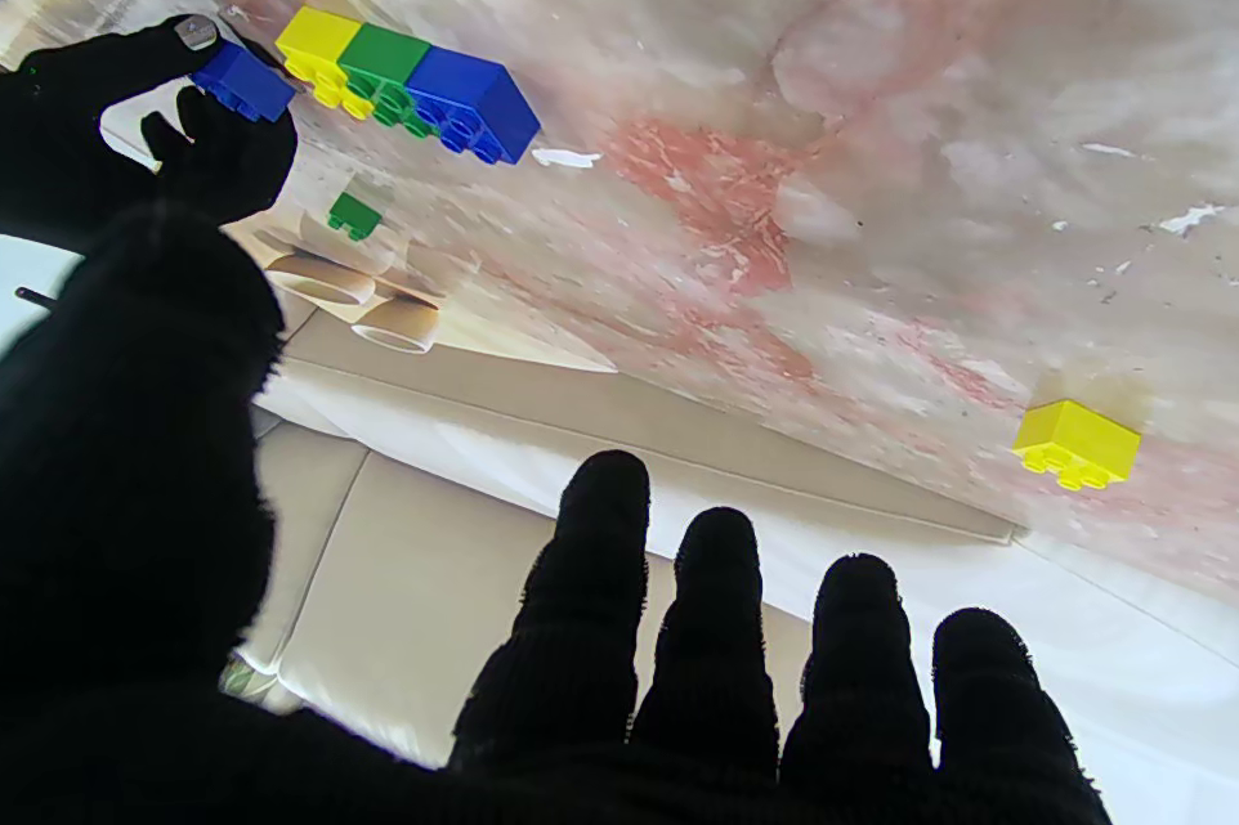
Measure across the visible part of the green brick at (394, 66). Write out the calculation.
True span ≈ 3.2 cm
Edges: (376, 118), (406, 36)
Span in the image = √((406 - 376)² + (118 - 36)²) = 87 px
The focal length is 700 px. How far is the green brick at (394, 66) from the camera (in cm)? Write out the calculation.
Distance = focal length · true span / span in the image = 700 · 3.2 / 87 = 25.7 cm
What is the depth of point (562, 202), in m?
0.312
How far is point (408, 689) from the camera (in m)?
0.602
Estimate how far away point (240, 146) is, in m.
0.338
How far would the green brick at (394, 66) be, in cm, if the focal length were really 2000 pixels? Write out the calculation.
Distance = focal length · true span / span in the image = 2000 · 3.2 / 87 = 73.6 cm
